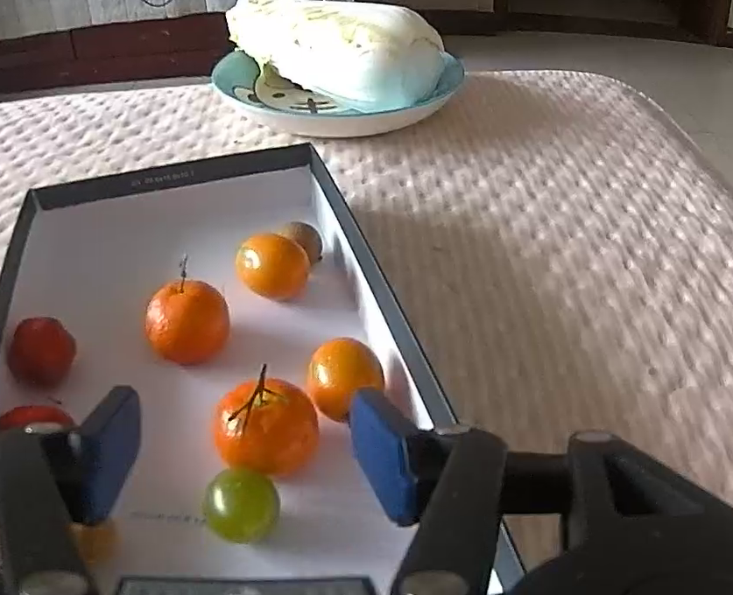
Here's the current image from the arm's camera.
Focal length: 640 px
Which is closest to the camera between the shallow box at 166,181 and the green fruit at 240,504?
green fruit

Do you think the cabbage at 332,46 or the brownish fruit at 304,241 is closer to the camera?
brownish fruit

Please tell me the depth of the point at 540,491 as seen from the camera. (Unit: centimeters) Roughly is fine.
9

Are the camera and the point at 345,49 separated by more than 100 centimetres? Write 1 for yes and 0 for no.
0

